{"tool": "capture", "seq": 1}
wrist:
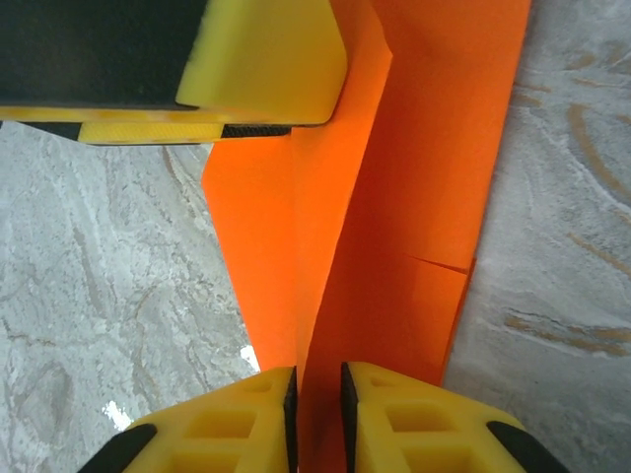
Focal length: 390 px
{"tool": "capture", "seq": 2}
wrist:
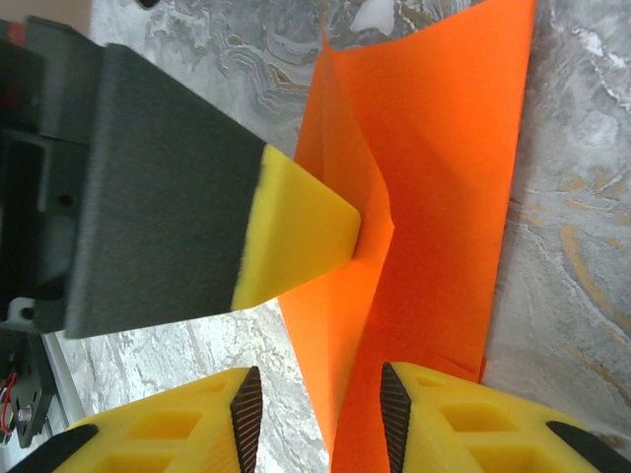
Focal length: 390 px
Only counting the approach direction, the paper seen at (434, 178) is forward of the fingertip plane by 5 cm.
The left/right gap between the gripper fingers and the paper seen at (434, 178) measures 4 cm right.
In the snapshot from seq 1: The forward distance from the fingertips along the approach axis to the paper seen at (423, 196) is 2 cm.
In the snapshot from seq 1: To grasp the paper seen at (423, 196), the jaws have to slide right.
